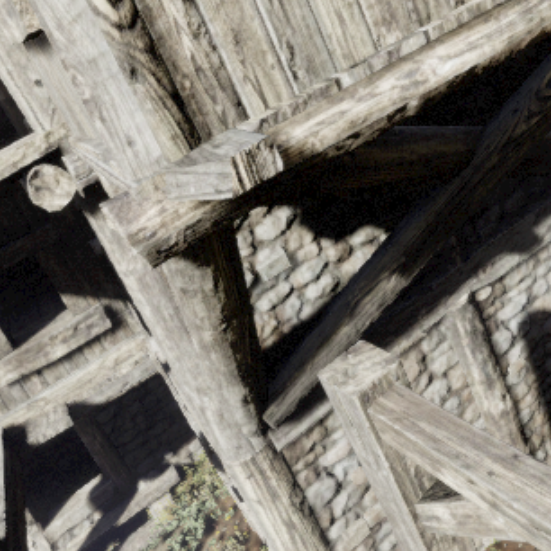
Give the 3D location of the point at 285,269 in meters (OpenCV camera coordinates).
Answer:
(0.09, -0.08, 5.03)

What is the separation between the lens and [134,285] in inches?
179

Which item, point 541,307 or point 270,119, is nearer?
point 270,119

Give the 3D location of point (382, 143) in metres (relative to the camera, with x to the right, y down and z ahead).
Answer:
(0.65, -0.82, 3.43)

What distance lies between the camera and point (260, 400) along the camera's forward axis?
4582 mm

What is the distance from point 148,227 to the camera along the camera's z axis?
7.18 ft

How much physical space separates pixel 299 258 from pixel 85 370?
3.45 meters

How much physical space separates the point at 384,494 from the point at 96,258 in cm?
489

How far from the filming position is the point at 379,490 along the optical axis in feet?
10.0

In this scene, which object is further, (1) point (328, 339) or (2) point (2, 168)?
(1) point (328, 339)

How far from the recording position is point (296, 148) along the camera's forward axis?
2370 millimetres

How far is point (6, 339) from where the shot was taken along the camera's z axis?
6.72 metres

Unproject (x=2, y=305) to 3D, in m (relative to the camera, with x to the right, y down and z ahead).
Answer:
(-5.15, 0.49, 11.14)

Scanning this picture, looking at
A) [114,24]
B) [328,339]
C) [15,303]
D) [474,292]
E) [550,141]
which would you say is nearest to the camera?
[114,24]

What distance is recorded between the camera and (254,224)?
488 centimetres

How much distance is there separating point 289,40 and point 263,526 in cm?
458

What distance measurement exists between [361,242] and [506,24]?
282 cm

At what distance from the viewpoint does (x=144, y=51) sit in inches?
82.9

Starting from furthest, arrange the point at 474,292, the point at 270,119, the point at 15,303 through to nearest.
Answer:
1. the point at 15,303
2. the point at 474,292
3. the point at 270,119

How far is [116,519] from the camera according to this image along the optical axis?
33.0 feet

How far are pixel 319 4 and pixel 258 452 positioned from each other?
3.93 metres

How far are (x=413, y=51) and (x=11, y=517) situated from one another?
535 centimetres

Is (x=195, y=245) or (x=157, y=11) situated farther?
(x=195, y=245)
